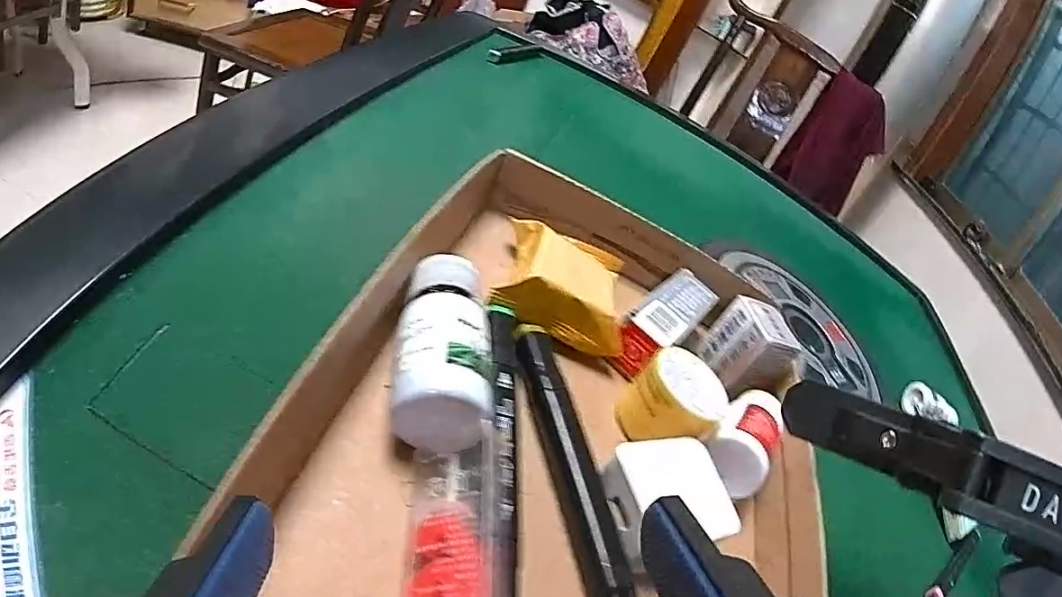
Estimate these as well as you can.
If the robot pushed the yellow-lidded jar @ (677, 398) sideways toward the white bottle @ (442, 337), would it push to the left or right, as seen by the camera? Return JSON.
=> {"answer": "left"}
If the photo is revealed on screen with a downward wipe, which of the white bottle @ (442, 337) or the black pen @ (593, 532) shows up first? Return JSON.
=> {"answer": "the white bottle"}
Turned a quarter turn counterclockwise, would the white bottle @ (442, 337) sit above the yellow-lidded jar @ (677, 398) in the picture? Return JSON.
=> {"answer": "no"}
